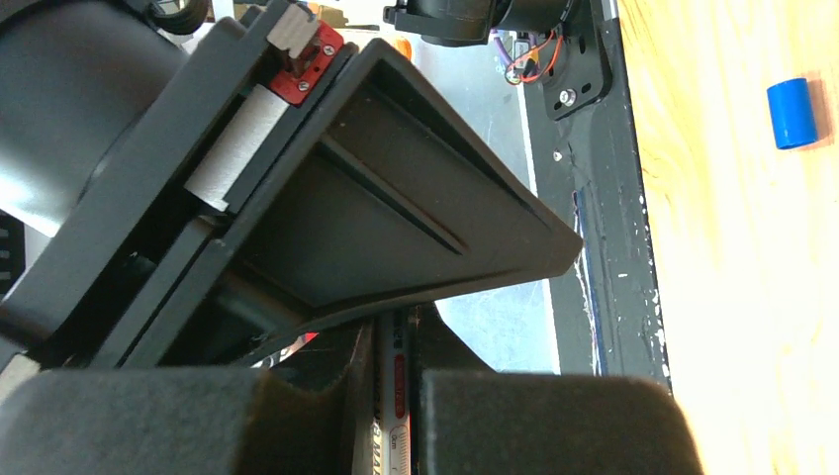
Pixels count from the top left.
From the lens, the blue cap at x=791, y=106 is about twenty centimetres away.
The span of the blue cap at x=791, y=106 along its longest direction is three centimetres.
